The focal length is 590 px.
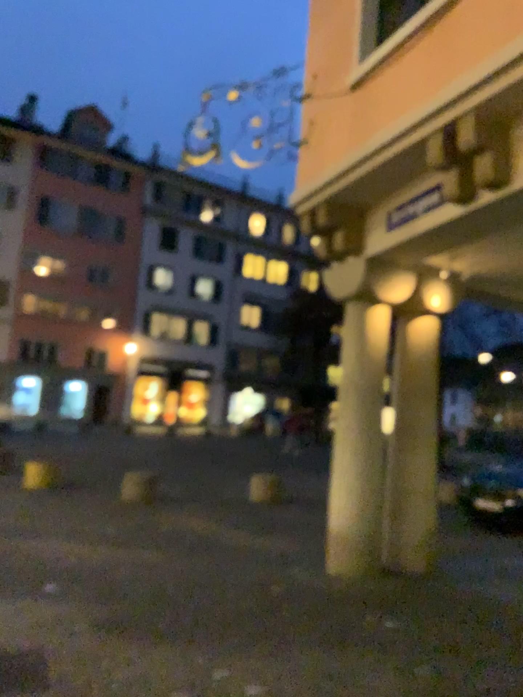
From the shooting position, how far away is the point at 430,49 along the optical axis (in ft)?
14.2

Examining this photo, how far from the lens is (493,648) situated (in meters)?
3.87

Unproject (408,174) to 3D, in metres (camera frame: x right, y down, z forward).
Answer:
(1.19, -1.34, 4.78)

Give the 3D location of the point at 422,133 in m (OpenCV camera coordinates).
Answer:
(1.15, -1.47, 4.21)

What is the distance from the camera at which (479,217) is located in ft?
14.4

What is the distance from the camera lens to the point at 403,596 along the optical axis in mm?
4926

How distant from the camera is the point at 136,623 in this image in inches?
146

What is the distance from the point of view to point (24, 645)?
3.33m

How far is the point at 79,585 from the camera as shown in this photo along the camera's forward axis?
4395mm

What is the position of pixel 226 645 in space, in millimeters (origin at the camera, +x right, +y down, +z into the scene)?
(-199, 1764, 3441)

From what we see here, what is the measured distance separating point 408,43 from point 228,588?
14.5 feet

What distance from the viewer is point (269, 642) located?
3537 millimetres

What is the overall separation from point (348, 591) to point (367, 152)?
11.9ft

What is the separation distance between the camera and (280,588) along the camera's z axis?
15.4 feet
